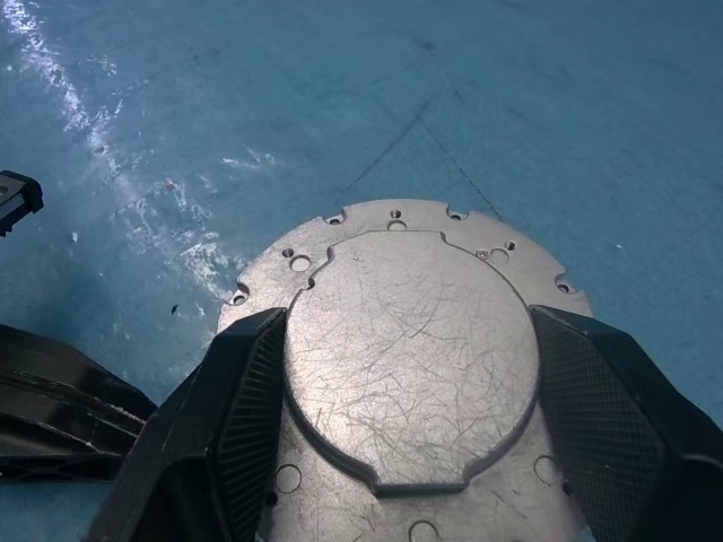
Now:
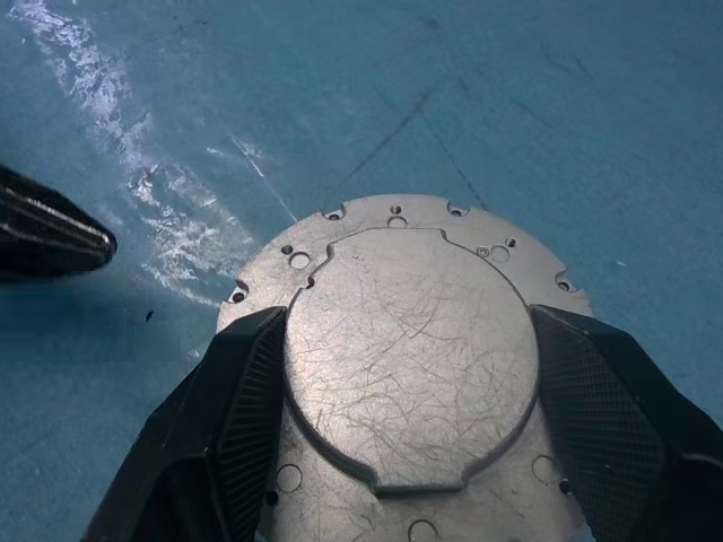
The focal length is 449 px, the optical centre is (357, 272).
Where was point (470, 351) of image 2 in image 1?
moved
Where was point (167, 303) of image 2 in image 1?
[190, 297]
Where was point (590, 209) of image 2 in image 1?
[585, 199]
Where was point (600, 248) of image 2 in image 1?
[598, 233]
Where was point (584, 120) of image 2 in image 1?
[573, 121]
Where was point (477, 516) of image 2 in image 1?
moved
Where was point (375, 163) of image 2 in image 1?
[381, 166]
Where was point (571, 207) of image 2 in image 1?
[567, 197]
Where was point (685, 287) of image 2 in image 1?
[681, 264]
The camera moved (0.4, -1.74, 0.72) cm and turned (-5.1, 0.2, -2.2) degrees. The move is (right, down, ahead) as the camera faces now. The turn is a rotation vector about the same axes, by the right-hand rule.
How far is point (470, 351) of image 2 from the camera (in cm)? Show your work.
Same point in image 1: it moved, so can't triangulate
Estimated depth ~ 9.4 cm
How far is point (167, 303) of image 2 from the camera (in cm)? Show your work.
Same point in image 1: (190, 297)
Lens distortion: small
Without the rotation = (190, 297) rotated by (5.1, -0.2, 2.2) degrees = (188, 251)
Parallax in y = 251 - 303 = -52 px
Pixels from centre = 251 - 272 = -21 px
Depth = (focal length * move down - pixels from centre * move ahead) / parallax = (449 * (-1.74) - (-21) * 0.72) / (-52) = (-781.26 - (-15.12)) / (-52) = -766.14 / (-52) = 14.7 cm
